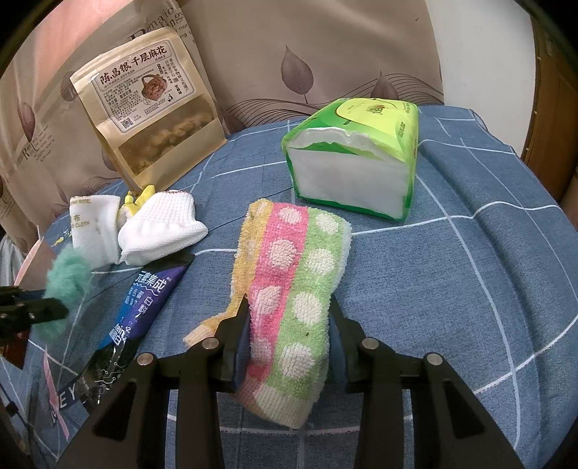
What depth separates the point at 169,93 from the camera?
229 mm

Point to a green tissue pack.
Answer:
(354,162)

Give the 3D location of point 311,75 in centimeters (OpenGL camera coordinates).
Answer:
(4.0, 28.4, -29.2)

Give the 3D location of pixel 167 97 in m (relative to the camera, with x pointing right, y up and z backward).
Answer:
(-0.171, 0.211, -0.230)

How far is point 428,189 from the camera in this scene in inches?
6.67

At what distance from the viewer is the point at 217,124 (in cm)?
31.5

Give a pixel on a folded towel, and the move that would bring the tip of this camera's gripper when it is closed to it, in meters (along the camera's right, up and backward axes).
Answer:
[299,281], offset (0.004, 0.019, 0.022)

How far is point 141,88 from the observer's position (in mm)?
194

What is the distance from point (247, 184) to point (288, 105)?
0.713 feet

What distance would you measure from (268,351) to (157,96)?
13.17 inches

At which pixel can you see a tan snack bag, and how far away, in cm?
(151, 118), 22.4 cm

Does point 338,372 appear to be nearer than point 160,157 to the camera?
Yes

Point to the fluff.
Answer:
[69, 277]

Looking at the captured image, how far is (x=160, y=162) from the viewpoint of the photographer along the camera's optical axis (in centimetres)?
25.7

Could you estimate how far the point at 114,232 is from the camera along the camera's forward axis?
18.0cm

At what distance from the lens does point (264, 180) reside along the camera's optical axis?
0.225 m

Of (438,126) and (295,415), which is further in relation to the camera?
(438,126)

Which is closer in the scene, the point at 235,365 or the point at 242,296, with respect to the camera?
the point at 235,365

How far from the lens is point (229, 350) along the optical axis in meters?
0.073

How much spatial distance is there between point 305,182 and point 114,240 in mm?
201

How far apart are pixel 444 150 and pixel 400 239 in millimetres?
164
